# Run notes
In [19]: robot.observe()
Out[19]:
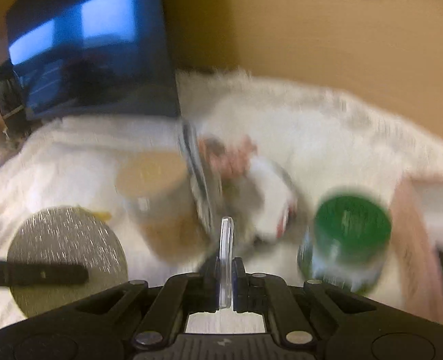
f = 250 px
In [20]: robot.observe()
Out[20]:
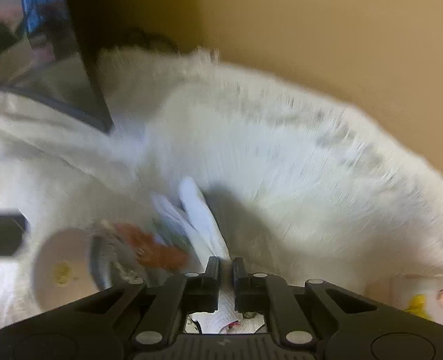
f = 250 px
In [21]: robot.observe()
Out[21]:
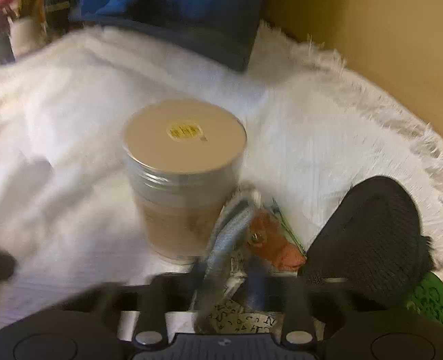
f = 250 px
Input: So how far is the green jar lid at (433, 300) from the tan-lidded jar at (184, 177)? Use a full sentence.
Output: The distance separating the green jar lid at (433, 300) and the tan-lidded jar at (184, 177) is roughly 6.1 inches.
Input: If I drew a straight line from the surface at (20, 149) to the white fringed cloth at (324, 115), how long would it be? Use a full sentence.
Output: Measured in 3D, the distance from the surface at (20, 149) to the white fringed cloth at (324, 115) is 12.9 inches.
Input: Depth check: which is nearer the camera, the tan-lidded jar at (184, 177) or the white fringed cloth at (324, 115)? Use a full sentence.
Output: Comparing the tan-lidded jar at (184, 177) and the white fringed cloth at (324, 115), the smaller distance from the camera belongs to the tan-lidded jar.
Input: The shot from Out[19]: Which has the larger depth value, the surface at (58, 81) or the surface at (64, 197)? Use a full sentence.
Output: Measured from the camera, the farther of the surface at (58, 81) and the surface at (64, 197) is the surface at (58, 81).
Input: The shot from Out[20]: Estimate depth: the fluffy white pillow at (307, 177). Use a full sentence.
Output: Along the camera's viewing axis, the fluffy white pillow at (307, 177) is 8.5 inches out.
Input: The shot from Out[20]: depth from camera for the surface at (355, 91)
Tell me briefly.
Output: The depth of the surface at (355, 91) is 7.9 inches.
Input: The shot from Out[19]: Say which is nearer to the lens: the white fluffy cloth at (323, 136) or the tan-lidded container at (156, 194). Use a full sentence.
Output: Between the white fluffy cloth at (323, 136) and the tan-lidded container at (156, 194), the one more in the foreground is the tan-lidded container.
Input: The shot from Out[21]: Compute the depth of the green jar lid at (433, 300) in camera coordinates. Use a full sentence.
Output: The green jar lid at (433, 300) appears at a camera distance of 3.7 inches.
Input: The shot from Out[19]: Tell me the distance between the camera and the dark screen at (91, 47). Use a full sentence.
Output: The range from the camera to the dark screen at (91, 47) is 14.2 inches.
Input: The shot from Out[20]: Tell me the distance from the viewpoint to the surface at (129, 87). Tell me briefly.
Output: The depth at the surface at (129, 87) is 10.0 inches.
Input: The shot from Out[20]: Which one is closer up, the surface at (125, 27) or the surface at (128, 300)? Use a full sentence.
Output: Between the surface at (125, 27) and the surface at (128, 300), the one that comes first in depth is the surface at (128, 300).
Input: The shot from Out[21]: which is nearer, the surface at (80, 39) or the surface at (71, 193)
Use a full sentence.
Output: Of the surface at (71, 193) and the surface at (80, 39), the one nearer the lens is the surface at (71, 193).
